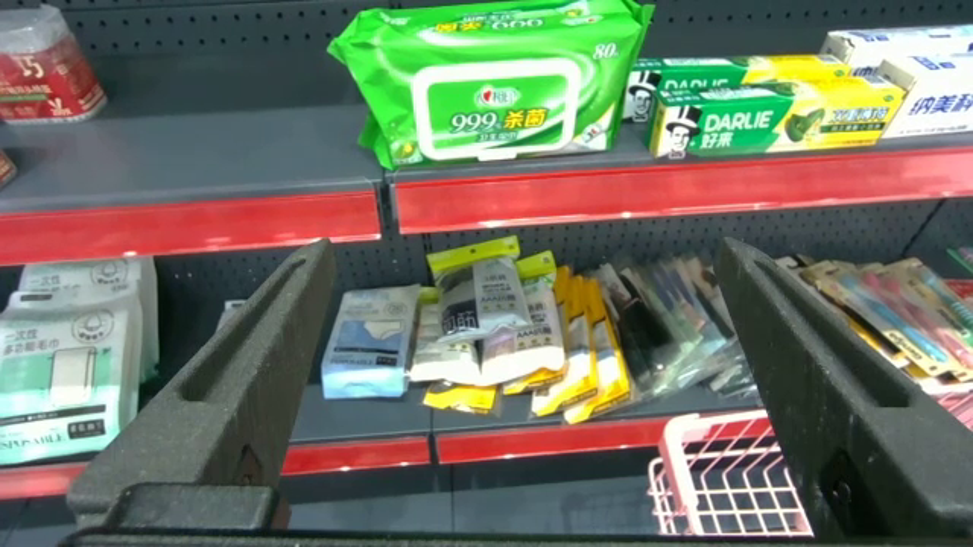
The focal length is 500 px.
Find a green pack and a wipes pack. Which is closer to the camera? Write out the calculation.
Green pack: at (491, 78), depth ≈ 32.6 cm
Wipes pack: at (72, 327), depth ≈ 64.8 cm
Compare the depths: 32.6 < 64.8
Closer to the camera: green pack
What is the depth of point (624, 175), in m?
0.377
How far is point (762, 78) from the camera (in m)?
0.395
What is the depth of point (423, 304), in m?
0.777
